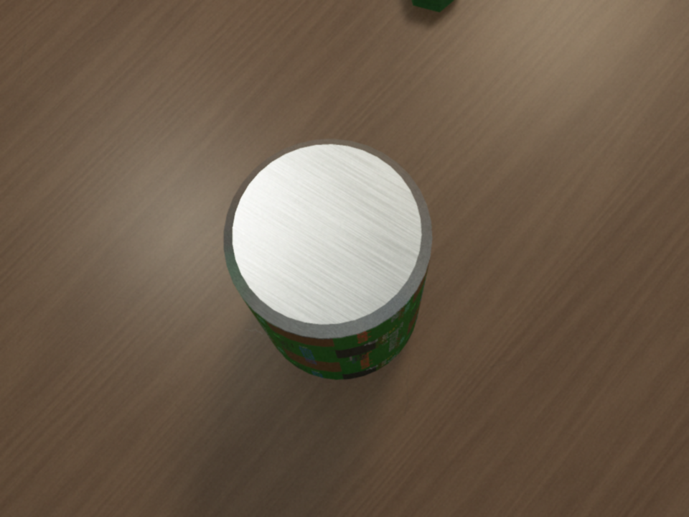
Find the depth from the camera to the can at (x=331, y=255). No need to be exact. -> About 281 mm.
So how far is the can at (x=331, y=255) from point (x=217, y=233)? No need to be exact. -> About 134 mm.
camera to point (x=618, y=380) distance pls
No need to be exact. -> About 374 mm.
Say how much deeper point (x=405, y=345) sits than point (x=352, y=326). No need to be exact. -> About 107 mm.
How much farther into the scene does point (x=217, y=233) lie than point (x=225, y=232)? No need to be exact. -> About 113 mm.
